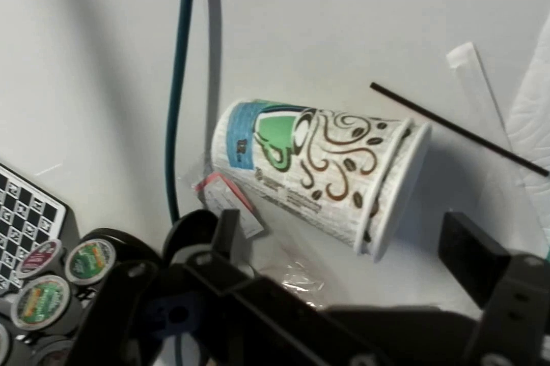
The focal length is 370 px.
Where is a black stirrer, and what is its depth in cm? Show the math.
Location: (460, 129)
Edge pixels: (370, 84), (549, 175)
Size in the image = √((549 - 370)² + (175 - 84)²) = 201 px
Physical size ≈ 12.1 cm
Distance = focal length × physical size / size in the image = 370 × 12.1 / 201 = 22.3 cm
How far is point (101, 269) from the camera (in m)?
0.380
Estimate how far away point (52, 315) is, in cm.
33.1
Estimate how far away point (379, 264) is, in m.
0.308
